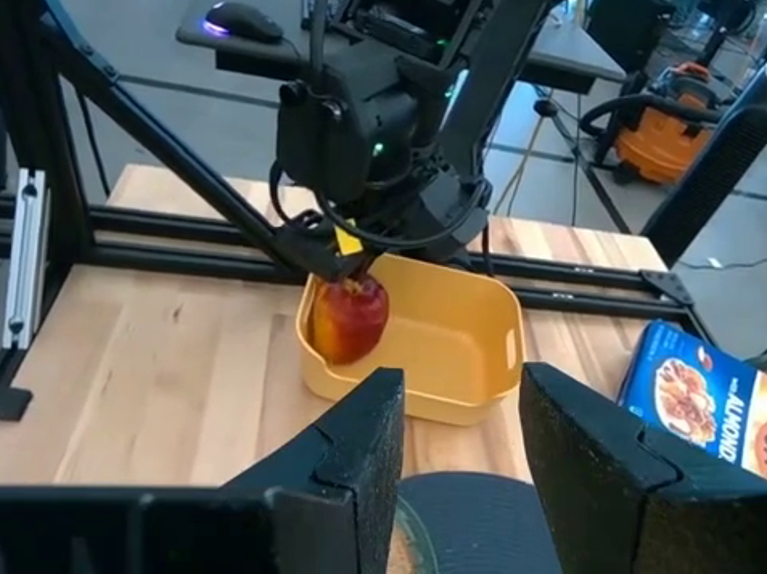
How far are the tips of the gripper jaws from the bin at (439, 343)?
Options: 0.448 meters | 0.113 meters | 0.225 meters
0.448 meters
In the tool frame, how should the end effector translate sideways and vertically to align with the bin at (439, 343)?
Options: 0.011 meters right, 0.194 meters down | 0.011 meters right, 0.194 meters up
0.011 meters right, 0.194 meters down
